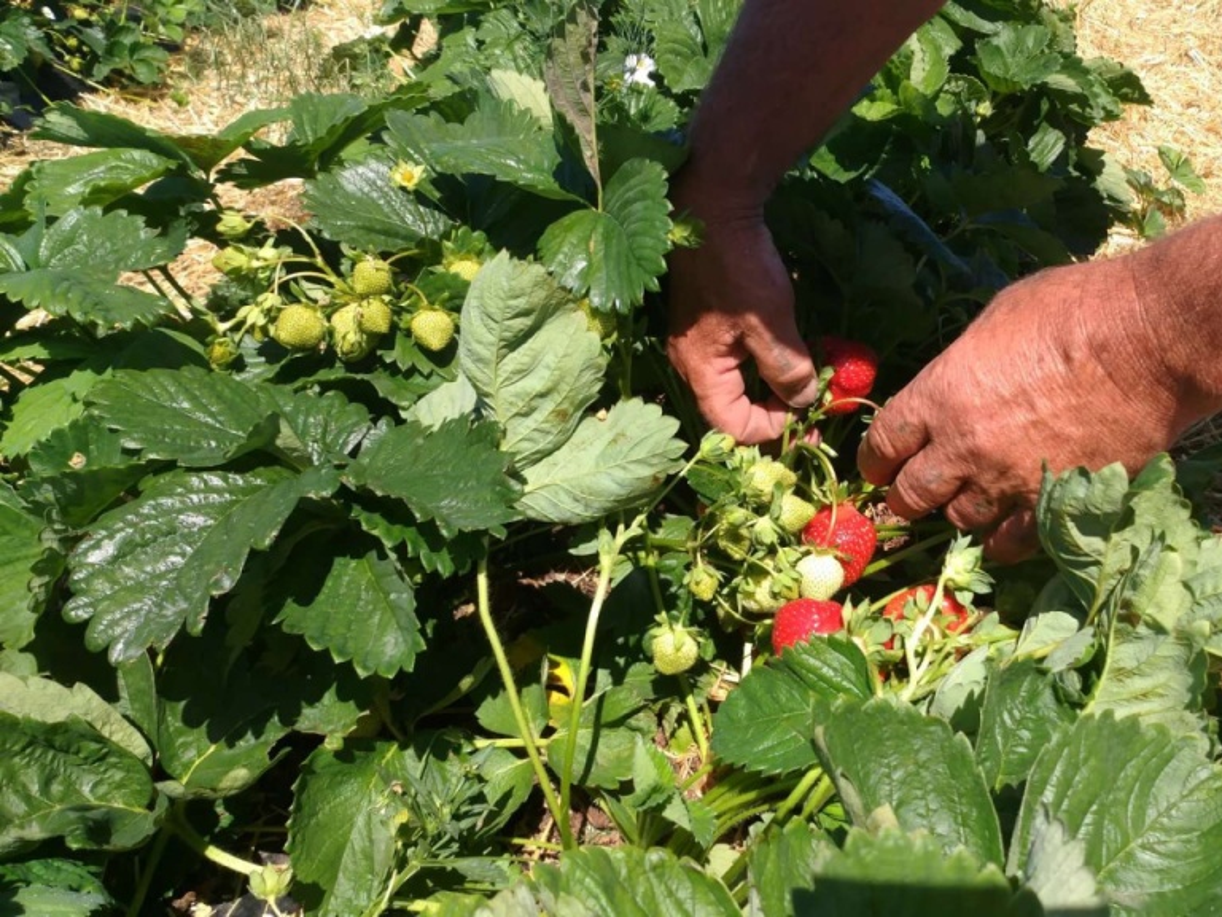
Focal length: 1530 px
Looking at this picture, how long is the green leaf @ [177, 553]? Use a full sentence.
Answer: Taking its longest dimension, the green leaf @ [177, 553] measures about 4.2 in.
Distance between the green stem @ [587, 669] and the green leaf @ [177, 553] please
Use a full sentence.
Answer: The vector from the green stem @ [587, 669] to the green leaf @ [177, 553] has a length of 6.7 in.
